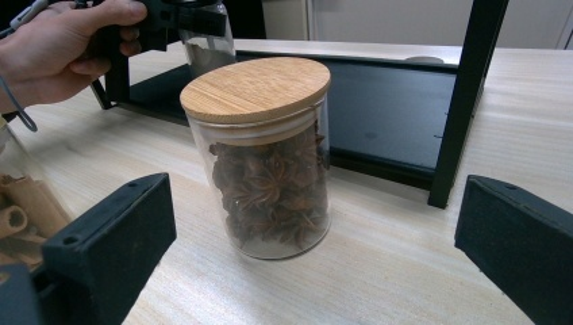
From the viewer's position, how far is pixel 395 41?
1.583m

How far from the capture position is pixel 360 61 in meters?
0.361

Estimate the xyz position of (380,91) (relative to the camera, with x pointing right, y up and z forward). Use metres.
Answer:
(0.095, 0.073, 0.294)

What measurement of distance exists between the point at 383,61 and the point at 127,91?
1.000 feet

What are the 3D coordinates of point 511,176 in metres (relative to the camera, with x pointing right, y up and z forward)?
(0.148, -0.008, 0.192)

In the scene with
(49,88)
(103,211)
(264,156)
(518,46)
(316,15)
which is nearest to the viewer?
(103,211)

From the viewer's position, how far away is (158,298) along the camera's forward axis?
0.147 m

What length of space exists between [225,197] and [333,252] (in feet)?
0.217

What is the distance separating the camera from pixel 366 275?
0.146 meters

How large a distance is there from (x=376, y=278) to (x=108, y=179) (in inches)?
8.55

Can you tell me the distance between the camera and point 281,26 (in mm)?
1810

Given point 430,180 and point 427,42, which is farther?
point 427,42

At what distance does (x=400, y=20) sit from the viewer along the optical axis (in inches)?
59.70

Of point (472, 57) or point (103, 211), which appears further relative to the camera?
point (472, 57)

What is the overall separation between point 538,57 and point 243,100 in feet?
1.401

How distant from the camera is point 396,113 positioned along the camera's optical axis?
25.4 centimetres

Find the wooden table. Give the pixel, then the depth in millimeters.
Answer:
(377, 270), 148 millimeters

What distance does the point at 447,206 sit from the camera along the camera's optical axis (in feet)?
0.582
